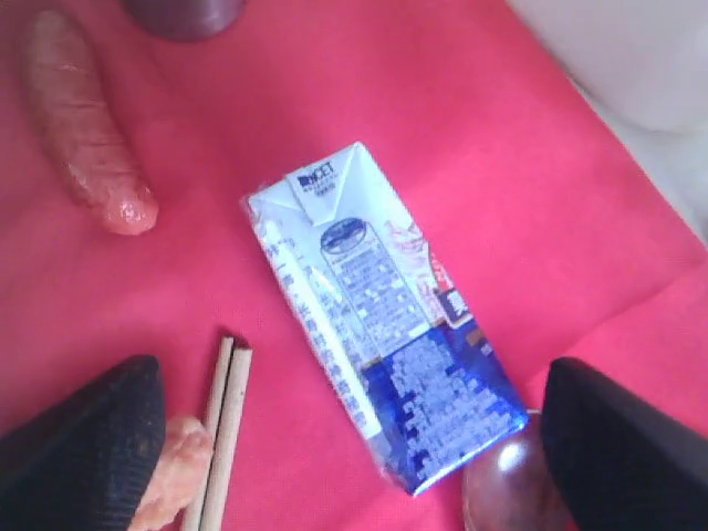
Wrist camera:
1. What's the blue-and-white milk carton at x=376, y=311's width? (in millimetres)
Just about 52mm.
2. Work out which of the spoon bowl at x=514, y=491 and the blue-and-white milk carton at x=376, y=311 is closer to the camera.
The blue-and-white milk carton is in front.
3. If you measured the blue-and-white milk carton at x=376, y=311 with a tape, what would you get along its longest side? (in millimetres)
Probably 103mm.
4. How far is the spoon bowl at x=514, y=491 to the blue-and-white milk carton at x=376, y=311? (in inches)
I get 3.4in.
